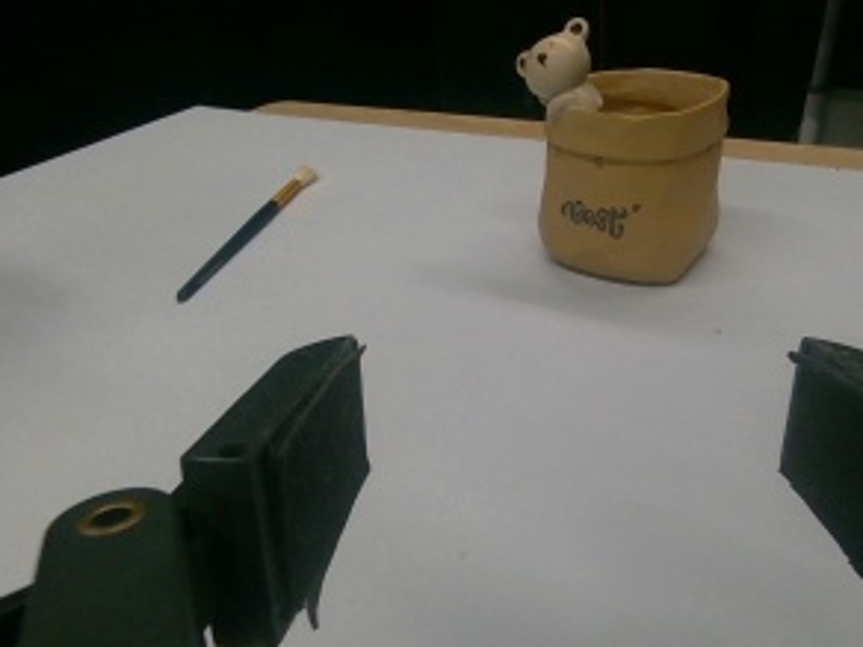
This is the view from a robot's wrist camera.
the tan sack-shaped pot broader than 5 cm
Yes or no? yes
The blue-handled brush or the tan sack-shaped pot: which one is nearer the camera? the tan sack-shaped pot
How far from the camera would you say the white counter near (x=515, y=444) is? 22.0 cm
